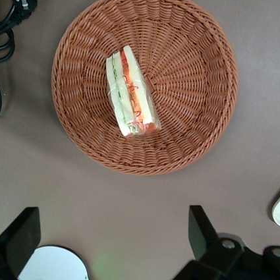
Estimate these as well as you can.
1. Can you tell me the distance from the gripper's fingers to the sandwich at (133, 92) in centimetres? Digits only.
22.2
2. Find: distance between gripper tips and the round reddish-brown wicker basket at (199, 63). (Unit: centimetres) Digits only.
32.1
